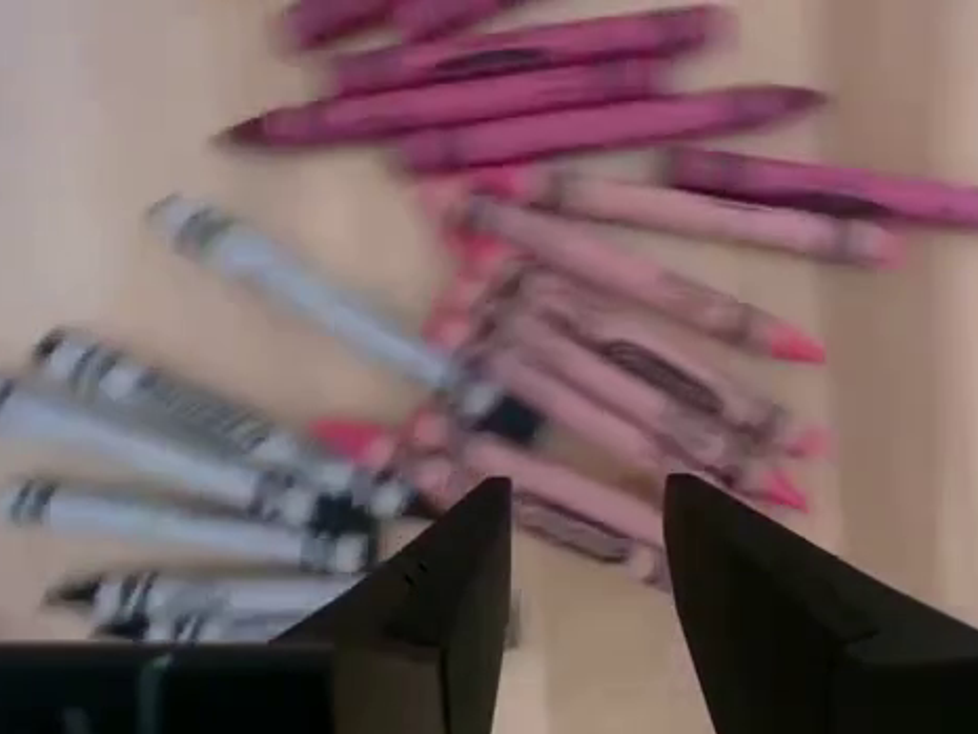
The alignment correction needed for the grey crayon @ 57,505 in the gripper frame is 11.7 centimeters to the left and 2.3 centimeters down.
